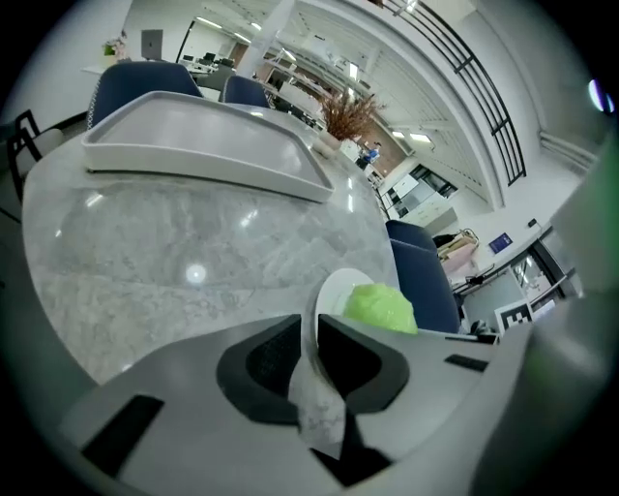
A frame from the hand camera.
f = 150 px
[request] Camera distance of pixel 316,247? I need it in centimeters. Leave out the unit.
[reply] 20.0
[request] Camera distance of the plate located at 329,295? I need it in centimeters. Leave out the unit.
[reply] 16.1
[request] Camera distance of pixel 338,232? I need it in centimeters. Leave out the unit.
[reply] 25.5
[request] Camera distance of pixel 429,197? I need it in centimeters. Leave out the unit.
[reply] 333.0
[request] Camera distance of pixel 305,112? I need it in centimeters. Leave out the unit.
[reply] 179.8
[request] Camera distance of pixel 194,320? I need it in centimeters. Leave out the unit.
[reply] 8.3
